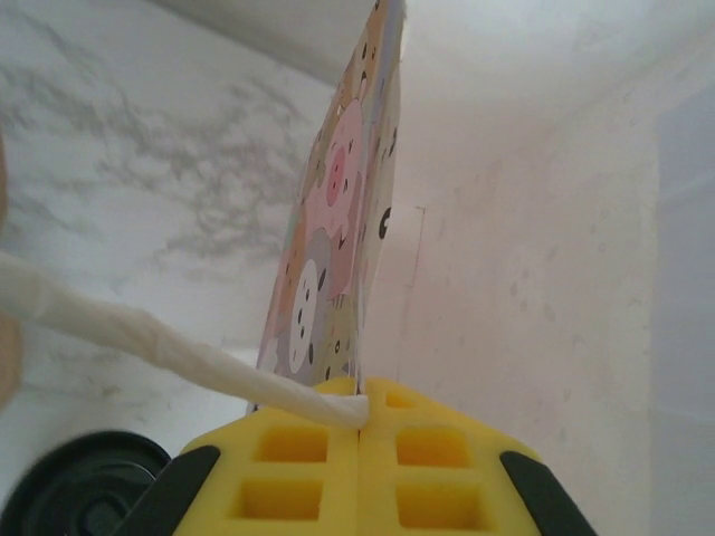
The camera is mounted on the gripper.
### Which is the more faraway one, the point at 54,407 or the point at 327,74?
The point at 327,74.

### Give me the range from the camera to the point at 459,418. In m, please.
0.074 metres.

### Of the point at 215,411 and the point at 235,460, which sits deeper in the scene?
The point at 215,411.

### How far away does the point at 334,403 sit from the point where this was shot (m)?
0.074 metres.

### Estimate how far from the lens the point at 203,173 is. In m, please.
0.450 metres.

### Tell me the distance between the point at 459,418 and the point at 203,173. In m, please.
0.431 metres.

